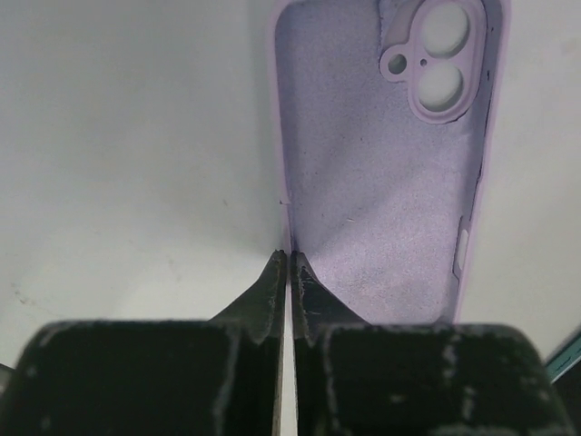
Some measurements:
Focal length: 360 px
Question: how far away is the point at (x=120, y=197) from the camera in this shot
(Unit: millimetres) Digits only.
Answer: 140

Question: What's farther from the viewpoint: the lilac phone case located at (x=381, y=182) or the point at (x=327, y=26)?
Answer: lilac phone case located at (x=381, y=182)

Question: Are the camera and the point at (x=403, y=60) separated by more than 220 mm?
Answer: nope

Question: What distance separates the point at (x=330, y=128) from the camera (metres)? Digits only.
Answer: 0.129

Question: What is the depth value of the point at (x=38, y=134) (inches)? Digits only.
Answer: 5.0

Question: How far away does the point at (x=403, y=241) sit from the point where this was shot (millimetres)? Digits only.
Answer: 150

